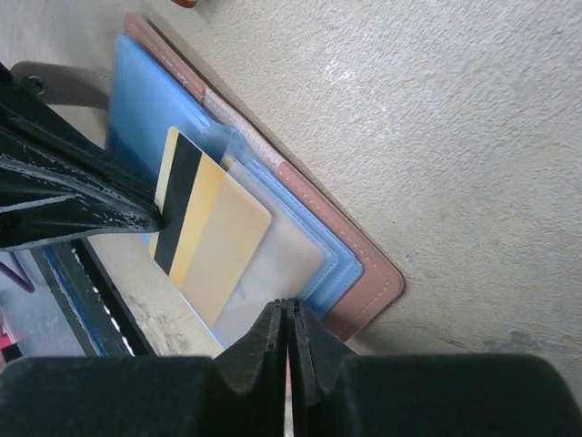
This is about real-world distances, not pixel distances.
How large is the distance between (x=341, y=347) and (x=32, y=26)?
11.78 inches

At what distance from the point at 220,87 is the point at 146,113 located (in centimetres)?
3.9

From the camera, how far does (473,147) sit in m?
0.098

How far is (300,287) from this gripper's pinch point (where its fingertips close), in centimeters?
1.3

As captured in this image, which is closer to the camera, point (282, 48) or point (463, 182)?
point (463, 182)

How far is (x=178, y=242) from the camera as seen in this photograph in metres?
0.185

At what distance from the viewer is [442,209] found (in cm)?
10.8

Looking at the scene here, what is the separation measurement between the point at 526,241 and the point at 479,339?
3.3cm

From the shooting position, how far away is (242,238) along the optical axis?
15.8 cm

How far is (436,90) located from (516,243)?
43 mm

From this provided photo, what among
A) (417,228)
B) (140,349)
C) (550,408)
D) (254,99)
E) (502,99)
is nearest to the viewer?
(550,408)

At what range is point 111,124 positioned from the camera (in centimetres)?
19.2

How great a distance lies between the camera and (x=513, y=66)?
87mm

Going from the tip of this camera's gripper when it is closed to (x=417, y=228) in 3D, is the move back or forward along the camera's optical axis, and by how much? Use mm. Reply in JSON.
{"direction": "back", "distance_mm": 31}

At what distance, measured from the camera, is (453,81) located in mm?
96

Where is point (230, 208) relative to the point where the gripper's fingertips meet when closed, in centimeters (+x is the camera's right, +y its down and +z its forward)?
(-2.3, -4.1, 1.0)

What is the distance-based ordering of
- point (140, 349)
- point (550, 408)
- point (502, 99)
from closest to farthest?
point (550, 408), point (502, 99), point (140, 349)

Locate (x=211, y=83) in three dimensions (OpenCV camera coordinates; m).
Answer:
(-0.032, -0.054, 0.157)

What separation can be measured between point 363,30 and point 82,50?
0.186 meters

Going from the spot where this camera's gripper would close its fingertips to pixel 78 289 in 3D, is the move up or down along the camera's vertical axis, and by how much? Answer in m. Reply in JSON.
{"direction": "down", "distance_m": 0.028}

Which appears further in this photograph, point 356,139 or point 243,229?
point 243,229

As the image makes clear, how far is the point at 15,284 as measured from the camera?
1.850 feet

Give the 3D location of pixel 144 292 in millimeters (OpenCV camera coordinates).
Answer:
(-100, 51, 269)

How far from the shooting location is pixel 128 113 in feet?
0.590

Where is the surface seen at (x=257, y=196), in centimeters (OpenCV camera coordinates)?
(-1.2, -0.8, 14.6)

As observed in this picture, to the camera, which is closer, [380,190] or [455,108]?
[455,108]

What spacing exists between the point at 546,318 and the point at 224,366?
0.080 meters
